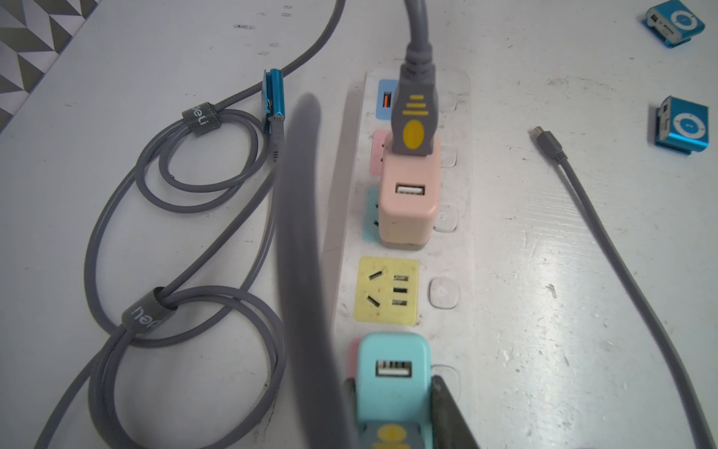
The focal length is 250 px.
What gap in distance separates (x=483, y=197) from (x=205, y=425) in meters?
0.229

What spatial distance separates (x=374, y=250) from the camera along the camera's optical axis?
0.141 m

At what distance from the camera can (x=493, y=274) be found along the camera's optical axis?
170 mm

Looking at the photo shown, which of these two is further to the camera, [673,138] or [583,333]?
[673,138]

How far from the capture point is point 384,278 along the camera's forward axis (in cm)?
13.4

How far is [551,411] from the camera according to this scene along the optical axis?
14.6cm

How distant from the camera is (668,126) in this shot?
0.193 meters

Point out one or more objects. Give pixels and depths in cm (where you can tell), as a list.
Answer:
- power strip (462, 253): 14.3 cm
- teal charger (392, 349)

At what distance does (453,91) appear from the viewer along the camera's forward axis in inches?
7.08

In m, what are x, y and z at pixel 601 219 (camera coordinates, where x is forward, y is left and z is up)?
(0.181, -0.157, 0.015)

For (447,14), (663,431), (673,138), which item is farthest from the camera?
(447,14)

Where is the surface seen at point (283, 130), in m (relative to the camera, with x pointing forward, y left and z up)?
(0.202, 0.079, 0.084)

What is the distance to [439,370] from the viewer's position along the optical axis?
119 mm

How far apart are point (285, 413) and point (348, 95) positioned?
9.12 inches

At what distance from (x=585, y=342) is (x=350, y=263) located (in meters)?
0.152

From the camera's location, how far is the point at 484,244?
177 mm

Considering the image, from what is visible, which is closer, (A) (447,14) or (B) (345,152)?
(B) (345,152)

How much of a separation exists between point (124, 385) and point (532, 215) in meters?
0.292
